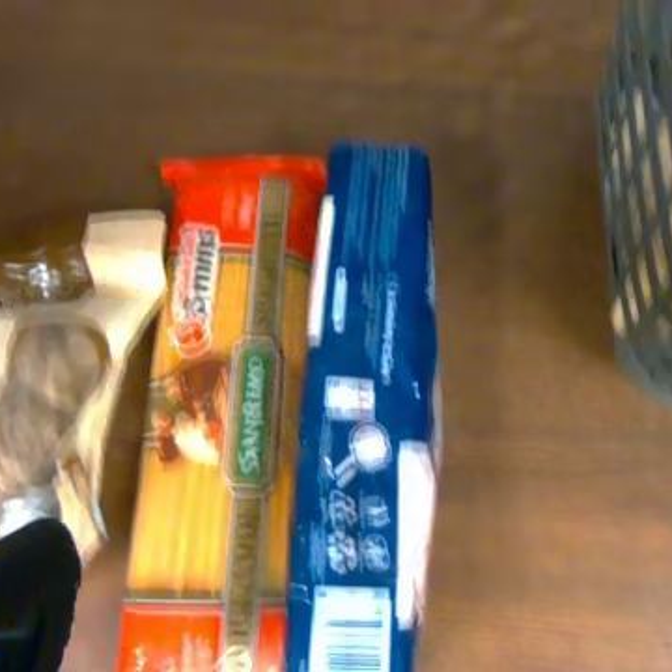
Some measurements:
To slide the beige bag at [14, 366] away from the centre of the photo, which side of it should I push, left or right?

right

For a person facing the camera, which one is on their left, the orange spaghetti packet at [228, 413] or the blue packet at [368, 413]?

the blue packet

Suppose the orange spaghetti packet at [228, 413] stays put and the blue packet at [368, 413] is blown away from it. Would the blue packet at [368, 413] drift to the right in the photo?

yes

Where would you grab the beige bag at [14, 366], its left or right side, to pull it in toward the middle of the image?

right

